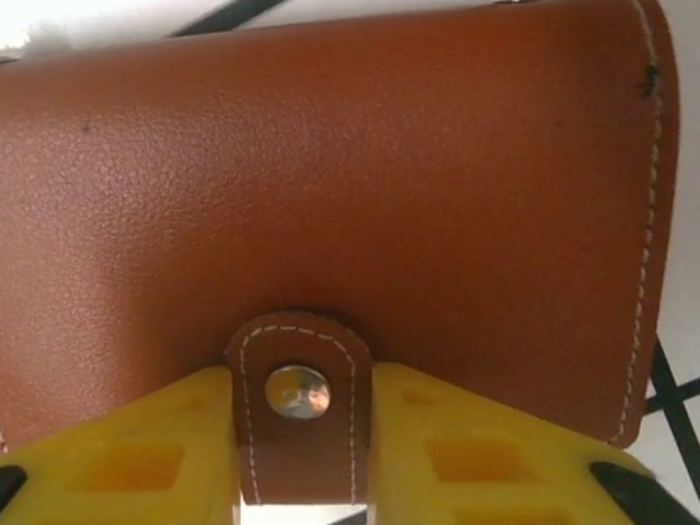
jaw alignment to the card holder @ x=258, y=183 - left 0.2 in, up 1.4 in
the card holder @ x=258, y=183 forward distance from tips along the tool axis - 0.2 in
